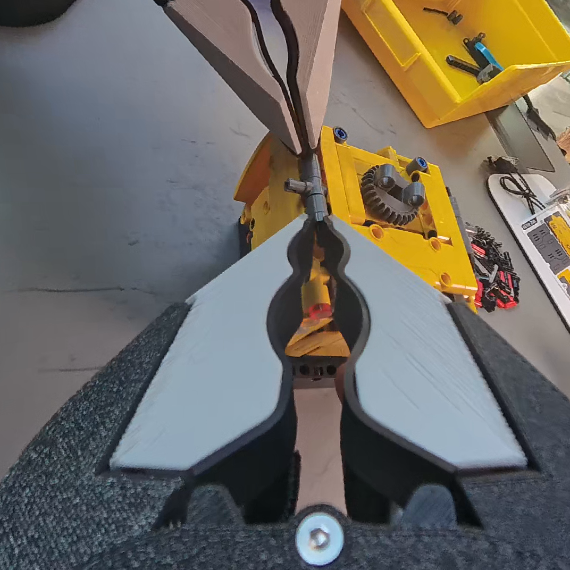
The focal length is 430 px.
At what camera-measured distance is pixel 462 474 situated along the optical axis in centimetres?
6.2

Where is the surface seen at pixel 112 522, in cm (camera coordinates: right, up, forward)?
(-2.2, -3.1, 6.1)

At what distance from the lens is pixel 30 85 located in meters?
0.242

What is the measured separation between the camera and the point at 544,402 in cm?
7.0

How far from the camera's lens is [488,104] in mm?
468

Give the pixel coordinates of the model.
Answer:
[399, 248]

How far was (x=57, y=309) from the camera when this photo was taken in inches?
7.93

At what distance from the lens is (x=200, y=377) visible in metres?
0.080

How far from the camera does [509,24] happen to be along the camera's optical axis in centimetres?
55.2

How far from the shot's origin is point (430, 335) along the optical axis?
0.085m
